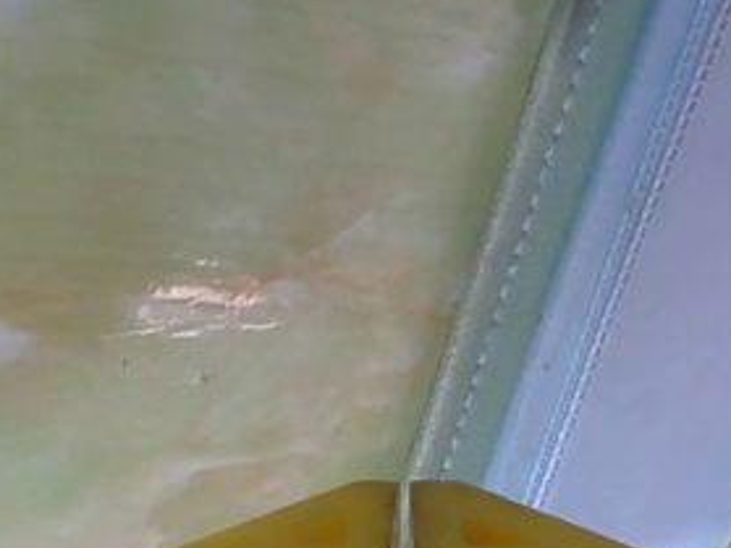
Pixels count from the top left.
Prompt: Report the depth value at pixel [567, 234]. Give it in m. Round it.
Response: 0.12

Prompt: What distance separates pixel [53, 302] from the camera? Give it in m. Round it.
Response: 0.10

Prompt: How far back from the lens is pixel [520, 386]? Give it in m. Round it.
Response: 0.13

